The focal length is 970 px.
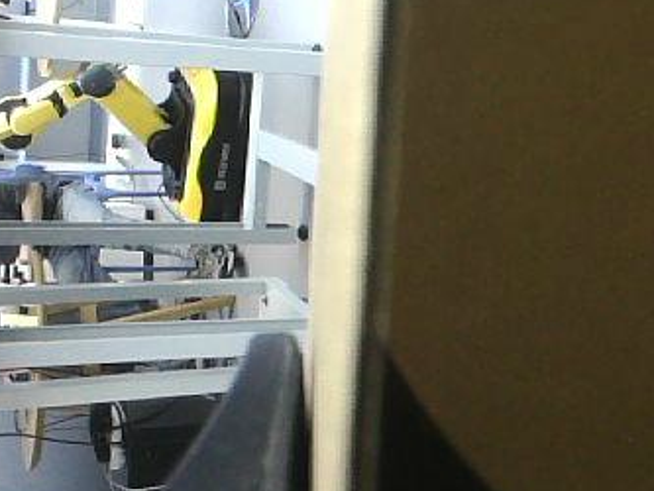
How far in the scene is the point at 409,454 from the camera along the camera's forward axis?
8.9 cm

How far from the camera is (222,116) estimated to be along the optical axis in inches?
111.32

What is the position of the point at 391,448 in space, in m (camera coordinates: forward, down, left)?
(0.090, 0.018, -0.006)

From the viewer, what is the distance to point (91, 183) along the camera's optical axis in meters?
3.734

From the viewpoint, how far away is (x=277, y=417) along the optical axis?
0.096 meters

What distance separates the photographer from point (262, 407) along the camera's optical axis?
98 mm

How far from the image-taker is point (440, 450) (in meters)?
0.090

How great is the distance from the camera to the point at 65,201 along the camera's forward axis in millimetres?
3679

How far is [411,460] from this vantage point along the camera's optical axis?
8.8 cm

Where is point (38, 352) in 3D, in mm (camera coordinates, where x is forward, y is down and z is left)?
(1763, 190, 517)

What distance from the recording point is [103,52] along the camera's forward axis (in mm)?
1582
